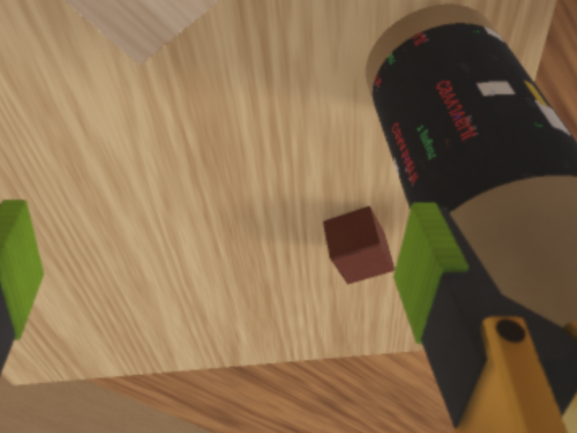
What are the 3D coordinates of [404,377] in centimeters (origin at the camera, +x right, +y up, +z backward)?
(9.3, -13.0, -48.9)

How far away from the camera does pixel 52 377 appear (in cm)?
44.6

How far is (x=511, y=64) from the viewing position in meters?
0.204

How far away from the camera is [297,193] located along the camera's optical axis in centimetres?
30.5

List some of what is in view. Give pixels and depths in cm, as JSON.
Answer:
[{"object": "cube", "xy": [359, 245], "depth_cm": 30.4}, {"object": "bottle", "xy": [509, 174], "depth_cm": 16.6}]

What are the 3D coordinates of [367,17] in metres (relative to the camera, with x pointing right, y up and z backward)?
(0.032, 0.082, -0.226)

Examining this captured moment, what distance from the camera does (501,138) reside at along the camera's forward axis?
0.175 metres

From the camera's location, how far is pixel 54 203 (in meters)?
0.292

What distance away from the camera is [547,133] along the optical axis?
176mm

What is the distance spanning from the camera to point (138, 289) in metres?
0.362

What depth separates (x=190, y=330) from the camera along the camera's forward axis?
406mm
